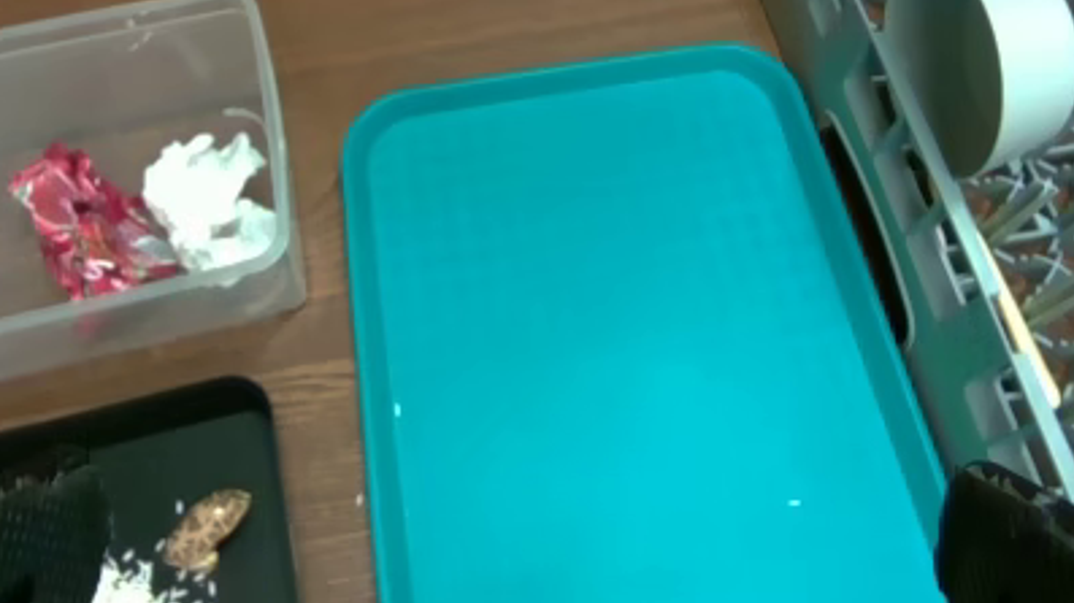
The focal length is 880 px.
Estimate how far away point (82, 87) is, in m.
0.548
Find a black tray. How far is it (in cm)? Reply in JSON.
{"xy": [242, 439], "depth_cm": 49.2}
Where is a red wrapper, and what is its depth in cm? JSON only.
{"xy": [77, 217], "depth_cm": 51.0}
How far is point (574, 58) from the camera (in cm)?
61.4
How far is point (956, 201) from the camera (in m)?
0.445
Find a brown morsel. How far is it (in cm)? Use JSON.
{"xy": [206, 525], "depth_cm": 45.0}
